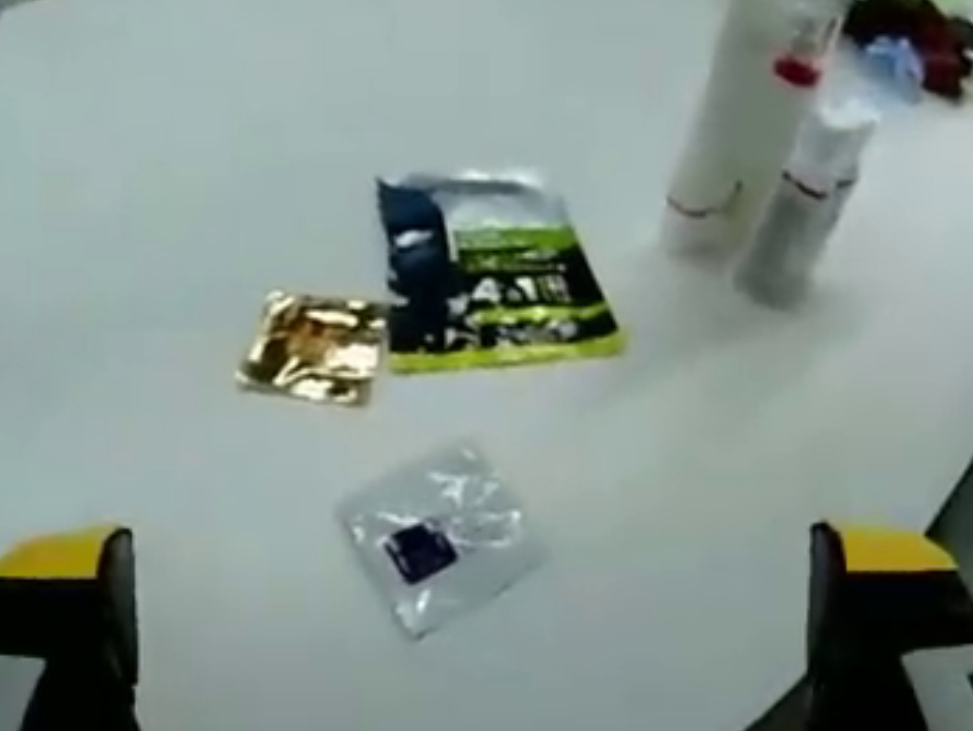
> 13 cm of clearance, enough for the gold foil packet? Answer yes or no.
yes
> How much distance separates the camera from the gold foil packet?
28.1 cm
